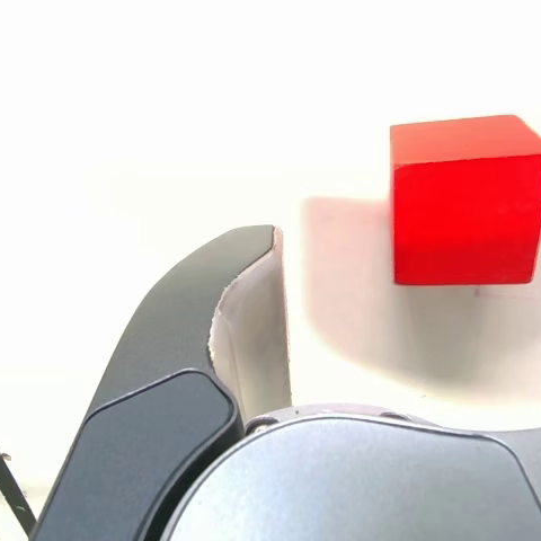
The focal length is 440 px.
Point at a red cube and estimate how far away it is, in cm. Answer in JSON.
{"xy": [470, 177], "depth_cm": 11.7}
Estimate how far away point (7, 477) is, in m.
0.34
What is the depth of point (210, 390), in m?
0.07
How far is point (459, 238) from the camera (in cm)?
12.7
